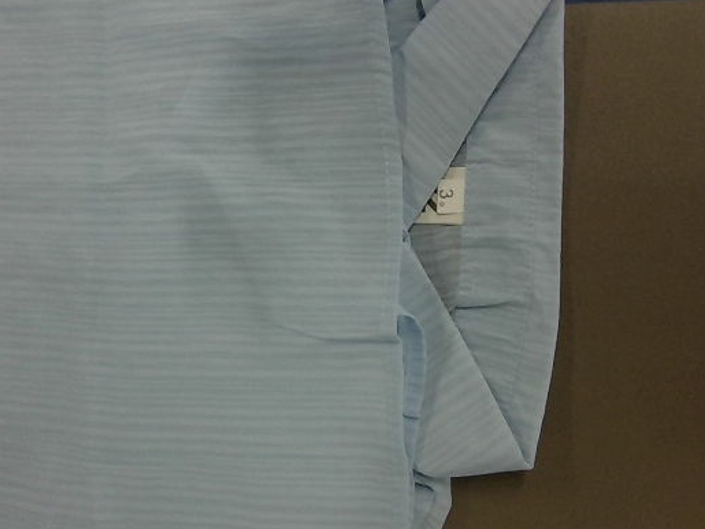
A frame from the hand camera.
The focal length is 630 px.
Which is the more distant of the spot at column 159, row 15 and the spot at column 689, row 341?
The spot at column 159, row 15.
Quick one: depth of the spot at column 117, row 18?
31.3 centimetres.
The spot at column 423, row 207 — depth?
27.9 centimetres.
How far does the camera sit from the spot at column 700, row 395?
25.3 centimetres.
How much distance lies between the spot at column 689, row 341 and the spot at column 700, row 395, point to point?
2.1 centimetres.
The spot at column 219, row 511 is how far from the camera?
29.3 centimetres.
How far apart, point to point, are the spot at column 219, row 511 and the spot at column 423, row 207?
16.6 centimetres.
